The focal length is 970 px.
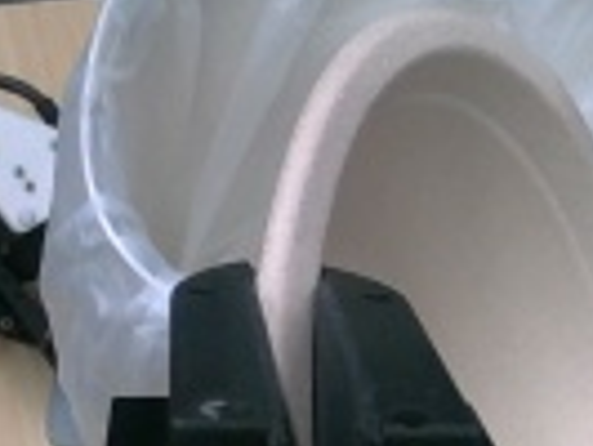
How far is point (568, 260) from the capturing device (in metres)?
0.209

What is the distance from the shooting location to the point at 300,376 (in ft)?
0.356

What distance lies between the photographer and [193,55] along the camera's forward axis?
0.354 meters

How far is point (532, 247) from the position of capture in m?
0.207

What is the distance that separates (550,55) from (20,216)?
205 mm

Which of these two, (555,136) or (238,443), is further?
(555,136)

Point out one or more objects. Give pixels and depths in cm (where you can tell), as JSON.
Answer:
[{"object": "clear plastic bag", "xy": [176, 73]}, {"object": "plate", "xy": [506, 207], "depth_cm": 20.5}]

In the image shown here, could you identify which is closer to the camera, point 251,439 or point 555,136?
point 251,439

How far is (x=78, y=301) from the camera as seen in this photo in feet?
0.842

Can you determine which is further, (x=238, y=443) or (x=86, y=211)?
(x=86, y=211)

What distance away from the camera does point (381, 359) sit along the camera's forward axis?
0.088m

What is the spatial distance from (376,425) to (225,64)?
0.304m

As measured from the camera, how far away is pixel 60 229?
0.852ft

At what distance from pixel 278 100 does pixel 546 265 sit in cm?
19.6

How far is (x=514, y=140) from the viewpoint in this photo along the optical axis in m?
0.201

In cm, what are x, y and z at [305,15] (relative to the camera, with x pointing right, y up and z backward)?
(0.2, 7.5, -36.1)

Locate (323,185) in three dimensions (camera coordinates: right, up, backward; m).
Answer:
(0.003, 0.005, -0.136)
